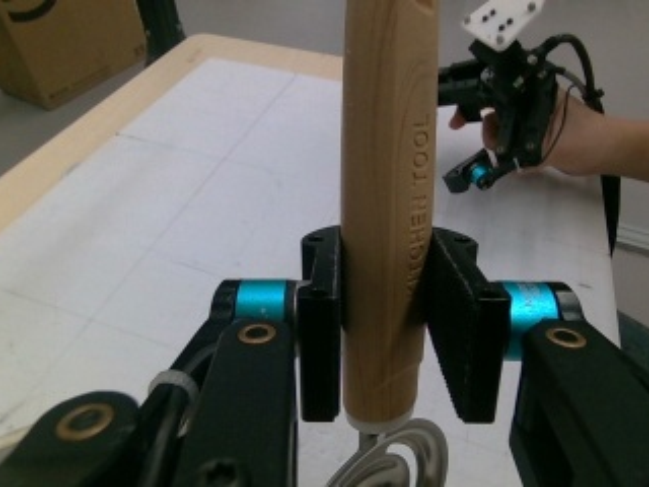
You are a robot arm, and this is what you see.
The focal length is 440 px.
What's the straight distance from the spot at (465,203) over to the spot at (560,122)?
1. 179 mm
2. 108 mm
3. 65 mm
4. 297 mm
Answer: 2
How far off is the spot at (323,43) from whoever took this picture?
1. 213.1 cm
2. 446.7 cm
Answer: 1
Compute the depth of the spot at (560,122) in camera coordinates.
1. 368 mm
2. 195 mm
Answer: 1
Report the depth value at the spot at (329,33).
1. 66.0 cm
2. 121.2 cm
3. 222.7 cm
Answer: 3
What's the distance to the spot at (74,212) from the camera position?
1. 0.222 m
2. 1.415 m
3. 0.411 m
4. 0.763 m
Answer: 3
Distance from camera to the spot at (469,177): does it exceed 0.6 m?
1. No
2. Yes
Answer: 1
